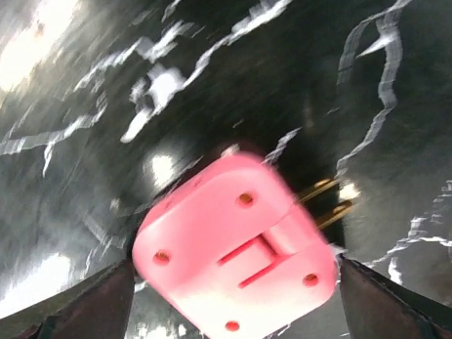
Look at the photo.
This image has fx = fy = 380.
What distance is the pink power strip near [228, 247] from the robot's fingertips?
21mm
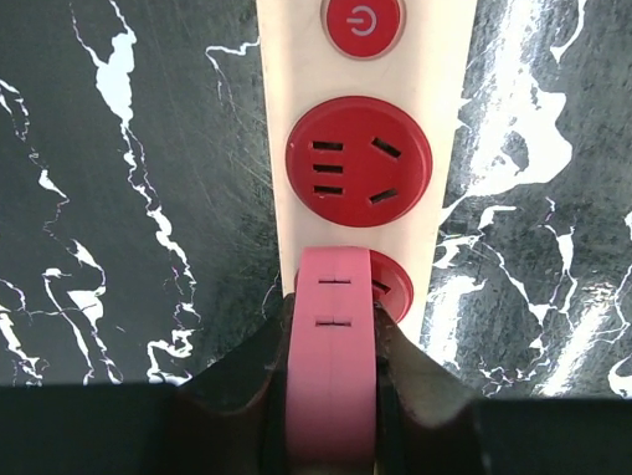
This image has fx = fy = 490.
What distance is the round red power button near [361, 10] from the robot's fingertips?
85mm
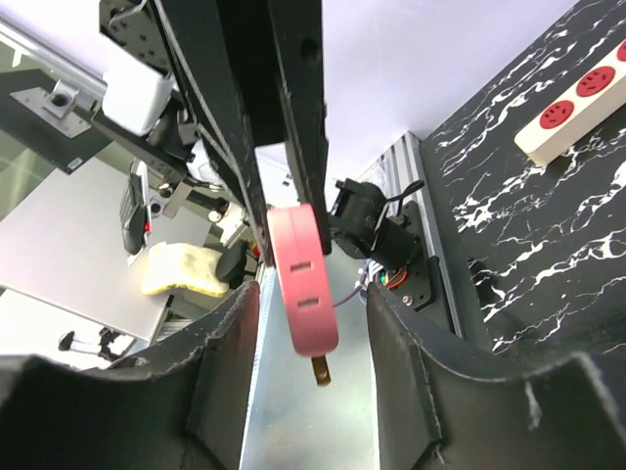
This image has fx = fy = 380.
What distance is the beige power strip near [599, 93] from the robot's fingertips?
417mm
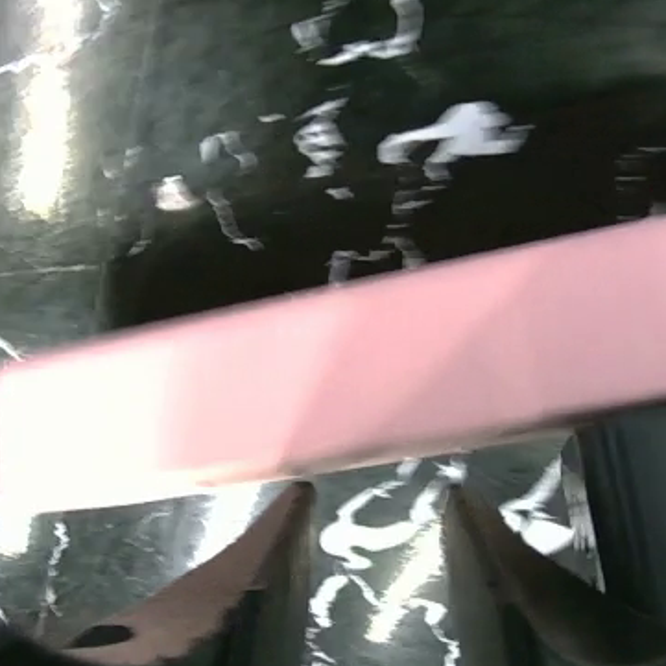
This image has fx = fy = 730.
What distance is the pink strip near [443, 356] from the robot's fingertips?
45mm
